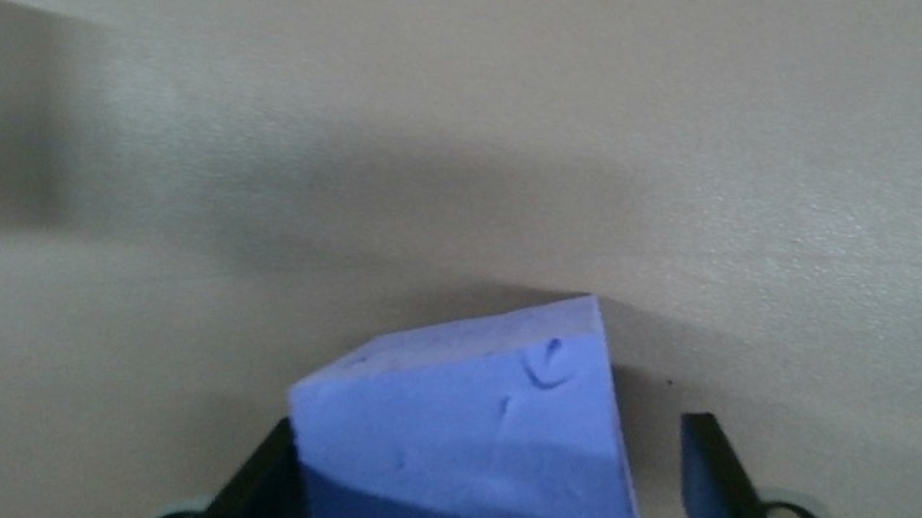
### Find the distance between the purple block @ (x=461, y=451) and the camera. (in meters) Reply in plain English.
Relative to the camera, the purple block @ (x=461, y=451) sits at a depth of 0.126 m.

### My fingers vs the purple block @ (x=461, y=451): how far apart, left to right, in meters? Reply in plain English.
The lateral move that lines the hand up with the purple block @ (x=461, y=451) is 0.005 m to the left.

